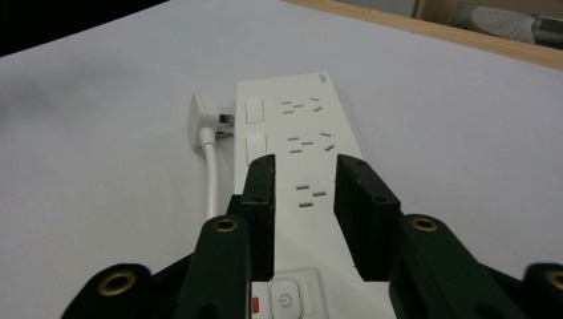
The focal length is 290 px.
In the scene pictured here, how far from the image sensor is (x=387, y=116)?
0.252 metres

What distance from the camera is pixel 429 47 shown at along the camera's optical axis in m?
0.332

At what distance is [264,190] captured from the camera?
0.265 feet

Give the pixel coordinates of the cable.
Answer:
(213, 180)

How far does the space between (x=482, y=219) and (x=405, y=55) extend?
8.41 inches

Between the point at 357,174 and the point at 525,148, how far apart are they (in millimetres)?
208

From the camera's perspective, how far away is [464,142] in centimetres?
22.4

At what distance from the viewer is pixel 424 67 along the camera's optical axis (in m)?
0.303

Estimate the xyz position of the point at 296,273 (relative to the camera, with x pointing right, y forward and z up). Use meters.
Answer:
(0.008, 0.137, -0.054)

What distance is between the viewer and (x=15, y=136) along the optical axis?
266 millimetres

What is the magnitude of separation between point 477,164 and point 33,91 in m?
0.443

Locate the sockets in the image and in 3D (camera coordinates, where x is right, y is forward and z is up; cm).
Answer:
(299,125), at (1.4, 21.3, 2.6)

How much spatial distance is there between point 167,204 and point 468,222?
196mm

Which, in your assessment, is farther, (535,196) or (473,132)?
(473,132)

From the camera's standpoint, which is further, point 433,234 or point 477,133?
point 477,133

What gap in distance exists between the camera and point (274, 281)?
0.134 m

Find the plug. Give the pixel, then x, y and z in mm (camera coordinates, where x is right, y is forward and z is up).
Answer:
(201,120), at (-59, 216, 30)

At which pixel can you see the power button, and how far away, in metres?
(286, 299), 0.128 metres

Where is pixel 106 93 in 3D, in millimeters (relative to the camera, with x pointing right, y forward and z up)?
(-187, 309, 72)

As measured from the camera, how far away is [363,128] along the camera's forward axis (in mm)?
243

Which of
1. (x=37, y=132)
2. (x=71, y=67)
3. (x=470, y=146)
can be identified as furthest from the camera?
(x=71, y=67)
